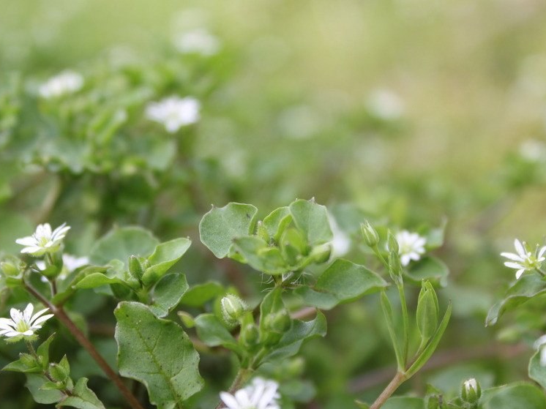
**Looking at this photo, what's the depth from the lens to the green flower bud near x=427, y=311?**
13.3 cm

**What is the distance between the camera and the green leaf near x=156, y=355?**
13.9 cm

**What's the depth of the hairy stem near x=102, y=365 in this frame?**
14.3 cm

